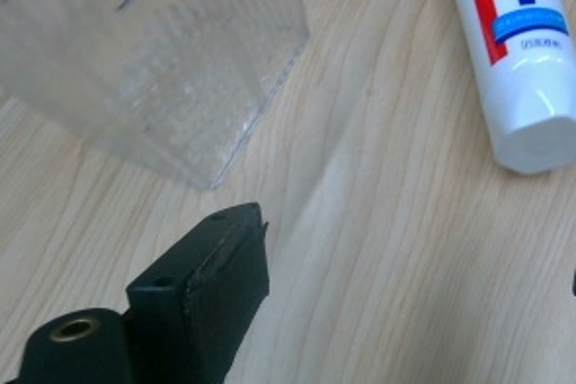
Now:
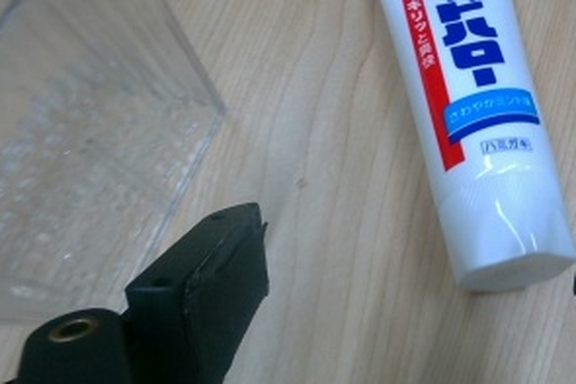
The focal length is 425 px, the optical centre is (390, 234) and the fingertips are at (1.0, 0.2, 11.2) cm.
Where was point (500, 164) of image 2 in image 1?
[536, 56]
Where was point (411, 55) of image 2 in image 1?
out of view
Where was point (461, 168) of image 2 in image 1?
[504, 61]
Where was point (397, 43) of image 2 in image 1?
out of view
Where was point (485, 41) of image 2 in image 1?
out of view
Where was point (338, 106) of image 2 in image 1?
[402, 35]
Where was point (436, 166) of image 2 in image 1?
[483, 63]
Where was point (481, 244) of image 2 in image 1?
[517, 112]
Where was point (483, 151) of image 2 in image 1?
[522, 47]
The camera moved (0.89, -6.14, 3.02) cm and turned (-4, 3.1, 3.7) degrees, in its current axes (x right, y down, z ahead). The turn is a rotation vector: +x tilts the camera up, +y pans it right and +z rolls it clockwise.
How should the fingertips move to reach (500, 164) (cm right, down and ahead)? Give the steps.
In image 1: (536, 56)
Lens distortion: small
Corrected for the turn = (536, 56) rotated by (4, -3.1, -3.7) degrees = (502, 15)
Parallax in y = 15 - 164 = -149 px
Pixels from centre = 15 - 234 = -219 px
Depth = (focal length · move down - pixels from centre · move ahead) / parallax = (425 · (-6.14) - (-219) · 3.02) / (-149) = (-2609.5 - (-661.38)) / (-149) = -1948.12 / (-149) = 13.1 cm
Right of the camera = (x - centre x) · depth / focal length = (500 - 390) · 13.1 / 425 = 3.4 cm
Down from the camera = (y - centre y) · depth / focal length = (164 - 234) · 13.1 / 425 = -2.2 cm
From the fingertips = (right, down, depth) - fingertips = (3.4, -2.2, 13.1) - (1.0, 0.2, 11.2) = (2.4, -2.4, 1.9) cm
Is that point where the fingertips would close? no
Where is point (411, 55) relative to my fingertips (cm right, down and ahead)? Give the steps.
In image 1: out of view, so can't triangulate
Estimated depth ≈ 15.5 cm
Right of the camera = (x - centre x) · depth / focal length = (411 - 390) · 15.5 / 425 = 0.8 cm
Down from the camera = (y - centre y) · depth / focal length = (55 - 234) · 15.5 / 425 = -6.5 cm
From the fingertips = (right, down, depth) - fingertips = (0.8, -6.5, 15.5) - (1.0, 0.2, 11.2) = (-0.2, -6.7, 4.3) cm
Is that point where the fingertips would close? no
